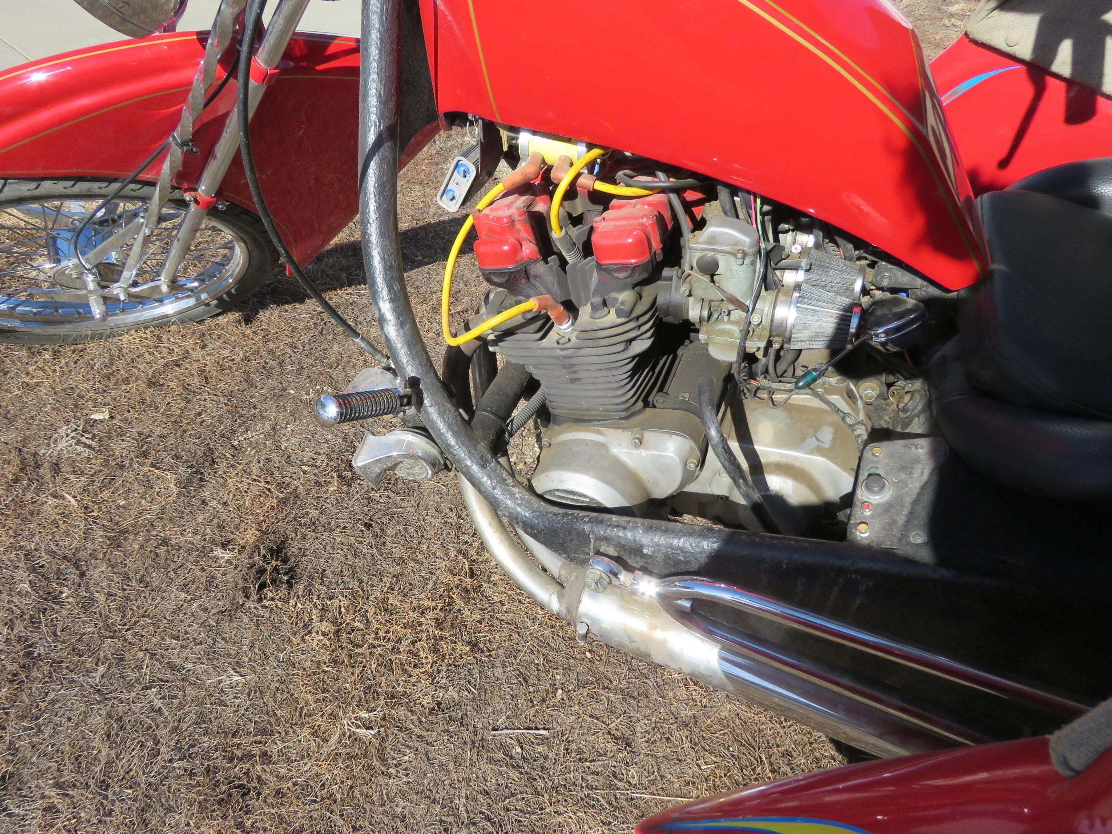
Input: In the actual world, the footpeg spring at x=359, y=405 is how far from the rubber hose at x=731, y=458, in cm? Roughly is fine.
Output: About 47 cm.
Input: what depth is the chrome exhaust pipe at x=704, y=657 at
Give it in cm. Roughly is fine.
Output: About 96 cm.
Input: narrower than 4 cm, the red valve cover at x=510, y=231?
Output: No.
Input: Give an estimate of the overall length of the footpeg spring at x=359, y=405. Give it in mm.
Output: About 116 mm.
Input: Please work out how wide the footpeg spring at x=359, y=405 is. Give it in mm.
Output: About 34 mm.
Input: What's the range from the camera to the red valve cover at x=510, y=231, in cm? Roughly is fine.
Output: About 99 cm.
